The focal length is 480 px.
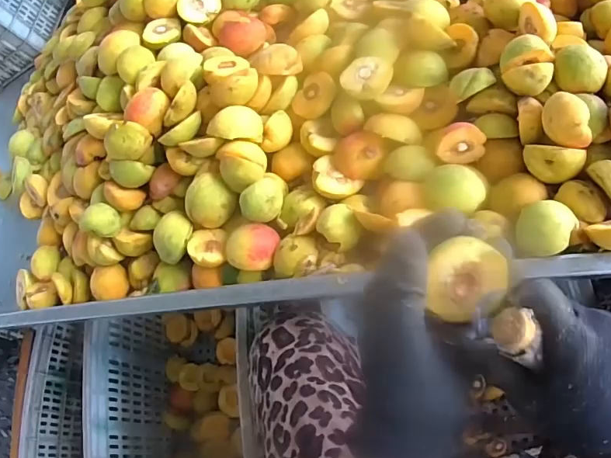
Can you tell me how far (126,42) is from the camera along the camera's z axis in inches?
24.81

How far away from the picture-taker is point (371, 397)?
0.922 feet

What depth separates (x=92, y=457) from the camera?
0.72 meters

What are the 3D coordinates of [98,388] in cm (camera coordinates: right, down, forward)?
(-39.8, 27.1, 79.5)

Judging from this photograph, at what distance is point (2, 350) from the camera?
942 millimetres

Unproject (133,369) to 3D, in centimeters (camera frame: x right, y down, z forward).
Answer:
(-36.2, 26.8, 90.4)

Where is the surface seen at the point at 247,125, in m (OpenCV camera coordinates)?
(-0.072, -0.122, 0.555)

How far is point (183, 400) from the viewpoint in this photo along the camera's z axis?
96.2 cm

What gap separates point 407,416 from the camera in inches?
10.69

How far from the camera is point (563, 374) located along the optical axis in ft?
0.74

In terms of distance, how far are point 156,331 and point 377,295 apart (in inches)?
32.61

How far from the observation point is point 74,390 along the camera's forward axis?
976 millimetres

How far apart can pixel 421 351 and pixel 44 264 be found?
64.1 cm

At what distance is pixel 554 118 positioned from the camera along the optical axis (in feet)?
1.39
